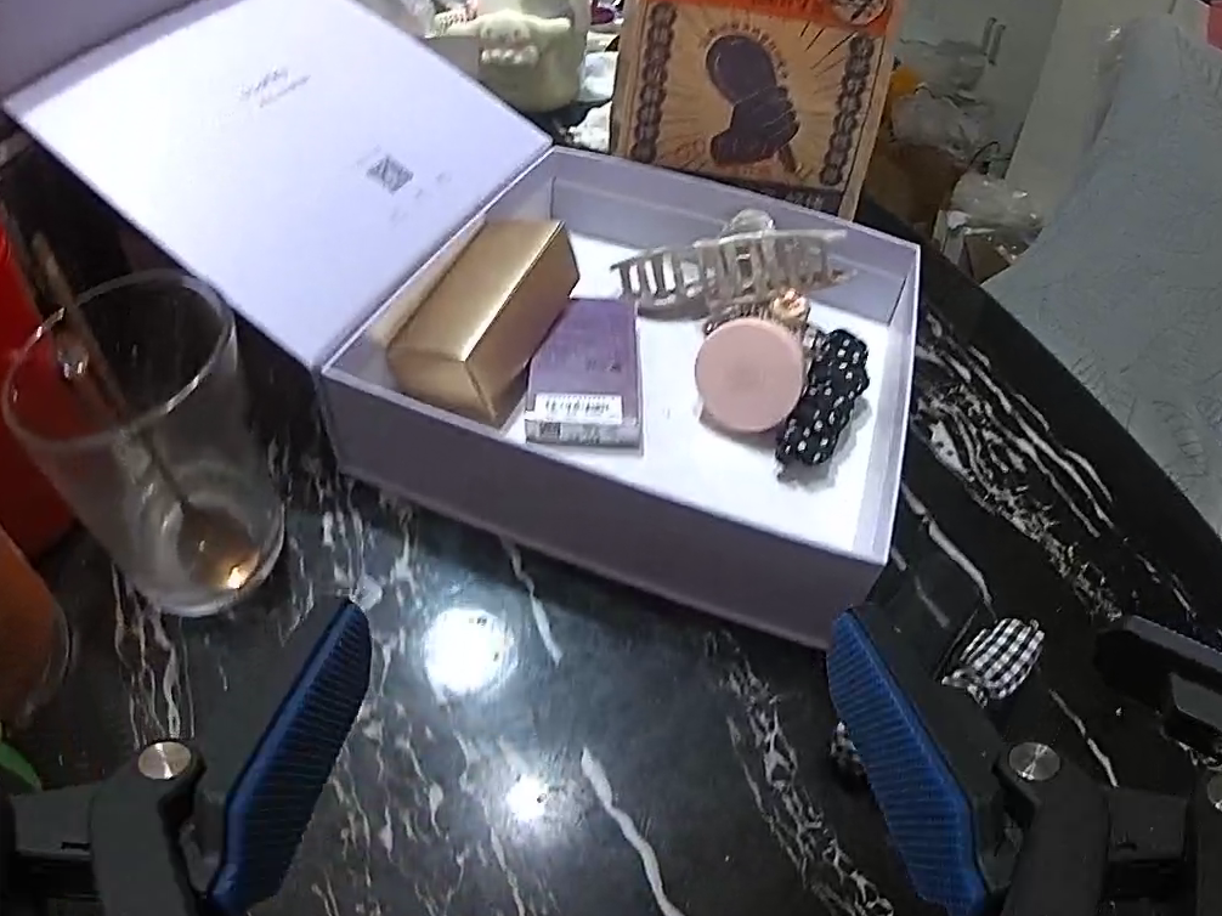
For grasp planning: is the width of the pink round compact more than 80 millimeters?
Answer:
no
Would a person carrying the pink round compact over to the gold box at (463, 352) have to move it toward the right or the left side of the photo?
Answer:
left
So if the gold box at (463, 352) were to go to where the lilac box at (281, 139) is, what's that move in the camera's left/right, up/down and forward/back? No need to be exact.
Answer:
left by 95 millimeters, up by 105 millimeters and forward by 15 millimeters
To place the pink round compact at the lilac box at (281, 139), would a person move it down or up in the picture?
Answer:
up
